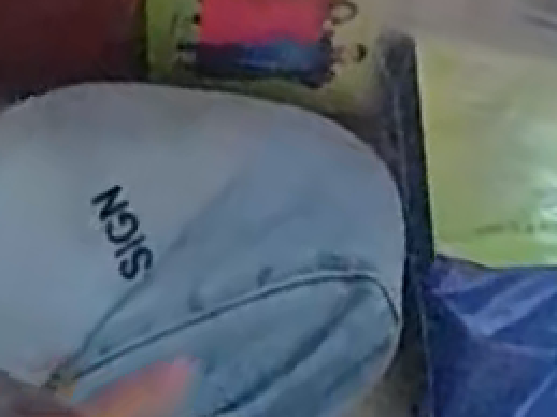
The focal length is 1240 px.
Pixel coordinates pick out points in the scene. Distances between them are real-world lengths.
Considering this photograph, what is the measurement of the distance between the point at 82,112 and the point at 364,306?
141 millimetres

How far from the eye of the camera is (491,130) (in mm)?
577

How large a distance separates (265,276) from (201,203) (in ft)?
0.126

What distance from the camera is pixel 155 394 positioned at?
1.132 ft

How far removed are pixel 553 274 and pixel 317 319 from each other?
0.118 meters

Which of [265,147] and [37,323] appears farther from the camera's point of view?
[265,147]

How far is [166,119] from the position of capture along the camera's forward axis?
1.729 ft

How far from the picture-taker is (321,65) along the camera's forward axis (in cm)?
58.8

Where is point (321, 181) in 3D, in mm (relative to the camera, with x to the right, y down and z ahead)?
(18, -11, 519)

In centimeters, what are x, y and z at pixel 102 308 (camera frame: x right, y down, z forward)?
(-6.7, 3.8, 47.2)

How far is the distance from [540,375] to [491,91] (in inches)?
5.29

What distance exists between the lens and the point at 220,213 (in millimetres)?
498

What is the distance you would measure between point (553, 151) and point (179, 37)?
0.179m

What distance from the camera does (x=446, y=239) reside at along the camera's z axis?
55.7 centimetres

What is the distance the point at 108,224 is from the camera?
486 millimetres

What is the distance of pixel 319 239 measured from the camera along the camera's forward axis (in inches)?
19.88

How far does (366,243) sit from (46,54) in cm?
19.2

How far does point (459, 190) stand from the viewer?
22.25 inches

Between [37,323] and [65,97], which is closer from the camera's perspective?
[37,323]

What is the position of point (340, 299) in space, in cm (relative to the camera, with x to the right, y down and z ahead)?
(2.4, 3.6, 49.9)
